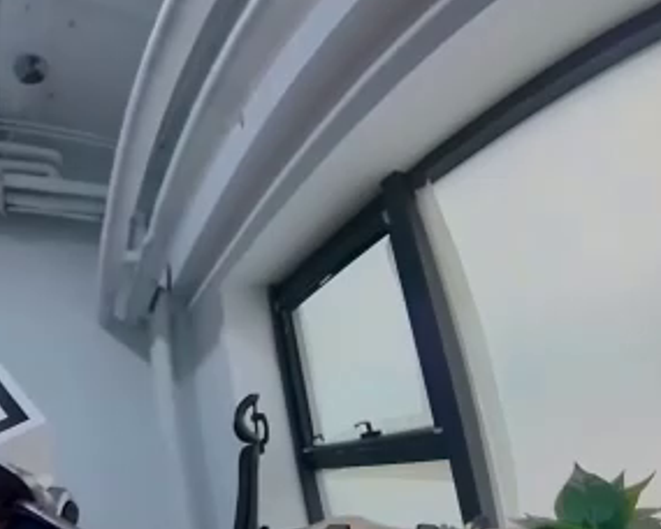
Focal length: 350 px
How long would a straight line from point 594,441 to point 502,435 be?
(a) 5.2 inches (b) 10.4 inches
b

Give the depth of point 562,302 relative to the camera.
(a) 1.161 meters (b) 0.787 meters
b

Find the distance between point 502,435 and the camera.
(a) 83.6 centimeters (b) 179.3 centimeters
a

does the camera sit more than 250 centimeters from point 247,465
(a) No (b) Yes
a

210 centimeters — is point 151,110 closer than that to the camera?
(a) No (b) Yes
b

